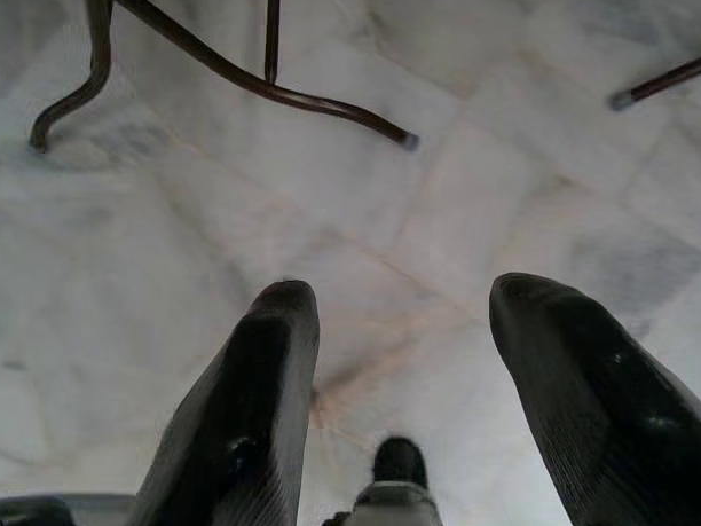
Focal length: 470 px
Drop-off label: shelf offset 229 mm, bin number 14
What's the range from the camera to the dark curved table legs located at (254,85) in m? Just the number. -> 0.624
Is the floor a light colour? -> Yes, it is.
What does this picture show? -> Two dark gripper fingers point out over a pale marble-like floor, with dark curved metal legs near the top.
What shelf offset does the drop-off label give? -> The shelf offset is 229 mm.
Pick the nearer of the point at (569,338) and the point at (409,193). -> point at (569,338)
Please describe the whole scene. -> The view looks down at a pale, marbled floor with grey and brownish patches. Dark, thin metal furniture legs stand at the top left, and the end of another is at the top right. Two black gripper fingers reach in from the bottom, with a dark rounded tip on a grey part between them.
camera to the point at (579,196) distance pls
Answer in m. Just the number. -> 0.694
